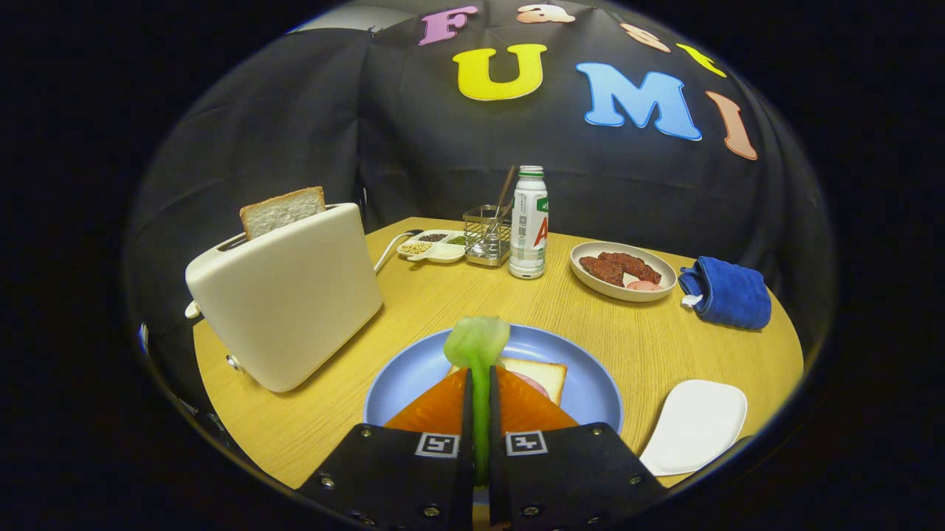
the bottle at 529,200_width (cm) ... 6
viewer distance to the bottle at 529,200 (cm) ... 34
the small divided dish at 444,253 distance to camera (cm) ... 48
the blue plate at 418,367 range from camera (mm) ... 209
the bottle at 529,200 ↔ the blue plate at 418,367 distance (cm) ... 29
